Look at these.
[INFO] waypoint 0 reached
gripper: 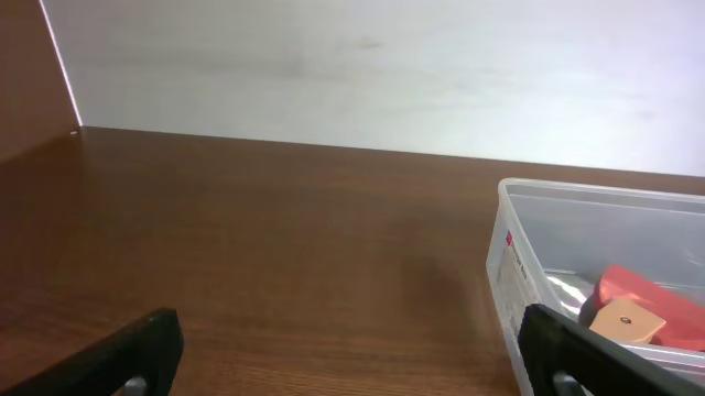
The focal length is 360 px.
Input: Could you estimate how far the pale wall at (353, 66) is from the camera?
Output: About 561 mm.
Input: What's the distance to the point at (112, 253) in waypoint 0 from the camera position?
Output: About 367 mm.
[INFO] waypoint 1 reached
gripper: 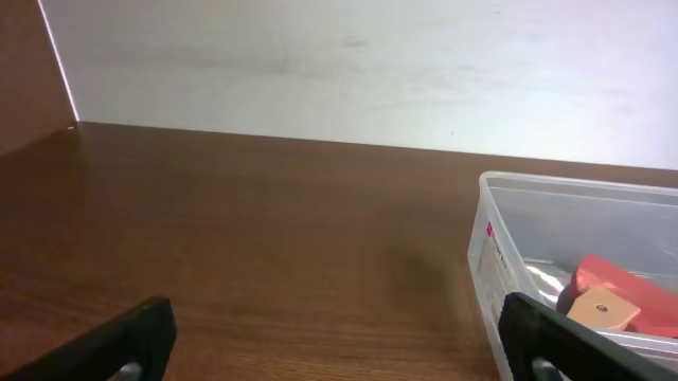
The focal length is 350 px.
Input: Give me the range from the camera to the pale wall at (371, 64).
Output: About 556 mm.
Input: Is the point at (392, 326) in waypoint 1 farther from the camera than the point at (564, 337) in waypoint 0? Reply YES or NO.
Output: YES.
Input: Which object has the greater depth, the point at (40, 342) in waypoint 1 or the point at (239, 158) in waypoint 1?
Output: The point at (239, 158) in waypoint 1.
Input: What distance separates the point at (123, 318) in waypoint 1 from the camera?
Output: About 77 mm.
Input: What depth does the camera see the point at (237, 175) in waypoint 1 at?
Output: About 510 mm.
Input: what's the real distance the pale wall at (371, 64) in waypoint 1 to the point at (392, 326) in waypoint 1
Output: About 415 mm.
